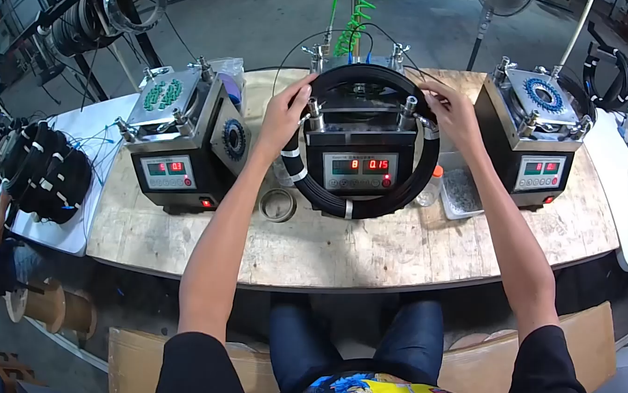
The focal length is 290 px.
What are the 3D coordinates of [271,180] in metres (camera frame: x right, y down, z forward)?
(-0.113, -0.041, 0.763)

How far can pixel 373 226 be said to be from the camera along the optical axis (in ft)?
2.227

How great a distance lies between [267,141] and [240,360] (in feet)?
2.036

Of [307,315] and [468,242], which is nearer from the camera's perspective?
[468,242]

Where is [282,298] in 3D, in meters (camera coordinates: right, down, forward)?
(-0.093, 0.290, 0.782)

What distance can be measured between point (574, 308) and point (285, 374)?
1.931 m

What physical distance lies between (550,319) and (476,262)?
0.366 meters

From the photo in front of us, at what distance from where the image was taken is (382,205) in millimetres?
575

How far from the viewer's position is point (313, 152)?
57.2 centimetres

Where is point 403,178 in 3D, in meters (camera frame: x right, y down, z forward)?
(0.183, -0.036, 0.568)

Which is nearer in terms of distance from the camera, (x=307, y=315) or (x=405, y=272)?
(x=405, y=272)

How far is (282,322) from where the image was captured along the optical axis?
2.242ft

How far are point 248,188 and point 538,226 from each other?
0.731 m

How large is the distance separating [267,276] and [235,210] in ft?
0.964

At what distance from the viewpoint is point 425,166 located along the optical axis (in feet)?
1.750

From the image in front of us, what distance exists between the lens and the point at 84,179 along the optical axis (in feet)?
2.823

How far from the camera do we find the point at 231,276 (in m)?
0.389

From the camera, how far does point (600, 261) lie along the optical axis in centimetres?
104.1

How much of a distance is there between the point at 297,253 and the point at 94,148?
1.006 meters

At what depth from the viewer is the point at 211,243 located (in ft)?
1.241
